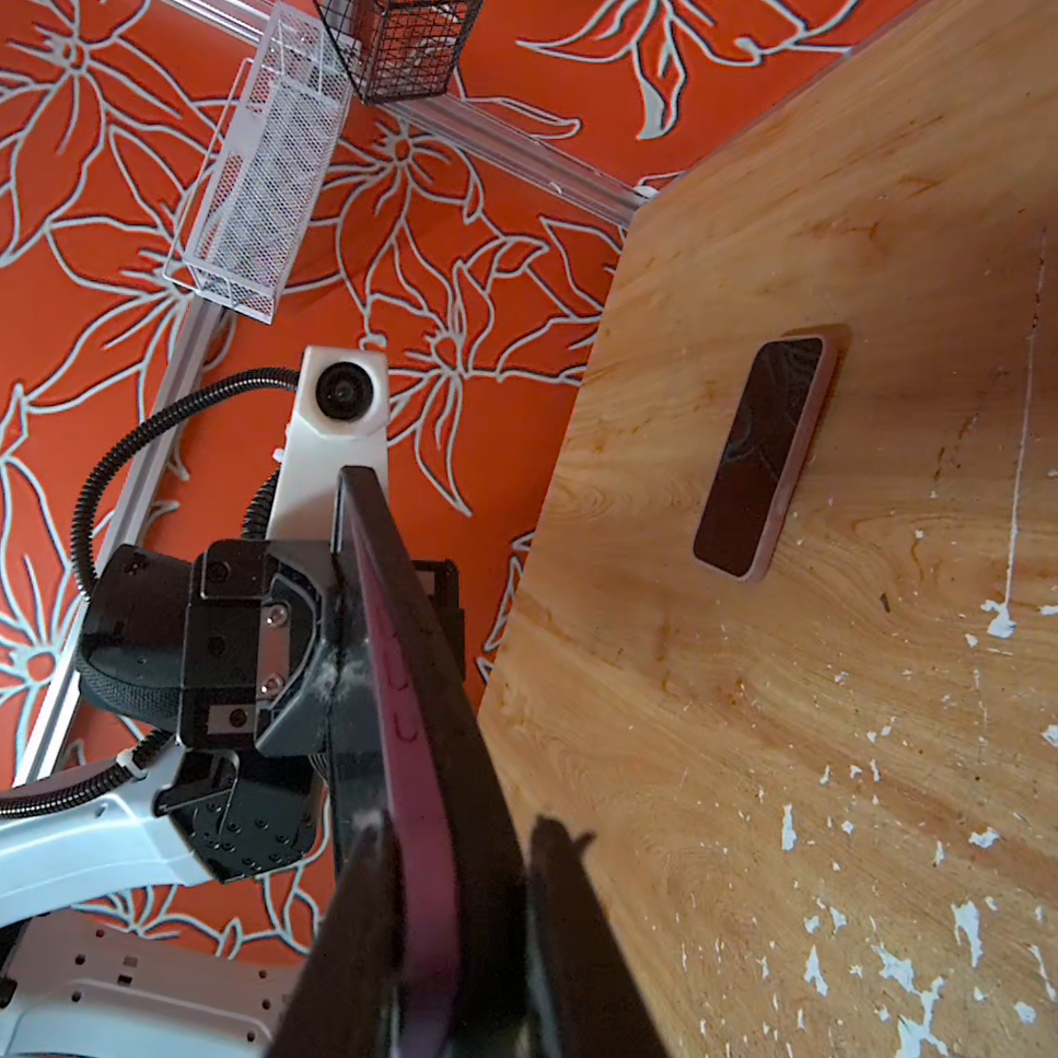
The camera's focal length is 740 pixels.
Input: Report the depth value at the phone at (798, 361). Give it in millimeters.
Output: 463 mm.
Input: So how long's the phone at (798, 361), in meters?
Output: 0.152 m.
